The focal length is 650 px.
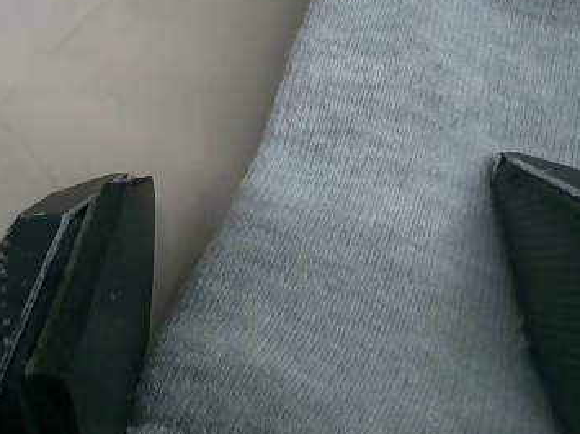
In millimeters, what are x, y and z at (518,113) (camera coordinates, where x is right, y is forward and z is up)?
(38, 108, 17)

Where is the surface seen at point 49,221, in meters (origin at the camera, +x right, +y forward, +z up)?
(-0.027, 0.070, 0.000)

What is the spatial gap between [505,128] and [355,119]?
0.026 metres

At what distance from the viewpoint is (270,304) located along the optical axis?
0.085 m

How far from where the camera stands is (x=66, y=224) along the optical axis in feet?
0.230

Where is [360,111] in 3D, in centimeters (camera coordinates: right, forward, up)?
(1.1, 10.2, 1.7)

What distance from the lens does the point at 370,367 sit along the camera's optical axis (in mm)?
84

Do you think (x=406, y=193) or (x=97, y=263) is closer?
(x=97, y=263)

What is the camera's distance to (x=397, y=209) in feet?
0.313

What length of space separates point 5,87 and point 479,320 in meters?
0.106

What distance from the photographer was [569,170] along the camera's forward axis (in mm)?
86

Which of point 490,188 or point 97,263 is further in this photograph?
point 490,188

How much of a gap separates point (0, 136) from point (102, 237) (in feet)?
0.226

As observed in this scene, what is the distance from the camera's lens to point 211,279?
8.7cm

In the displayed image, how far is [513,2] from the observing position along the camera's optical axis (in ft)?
0.385

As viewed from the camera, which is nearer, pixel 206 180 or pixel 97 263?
pixel 97 263

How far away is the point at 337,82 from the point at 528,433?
0.057 metres

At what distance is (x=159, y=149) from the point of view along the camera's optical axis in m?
0.113

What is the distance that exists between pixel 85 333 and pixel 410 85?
68 millimetres

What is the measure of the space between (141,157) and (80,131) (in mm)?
18

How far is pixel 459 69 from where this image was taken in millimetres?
110
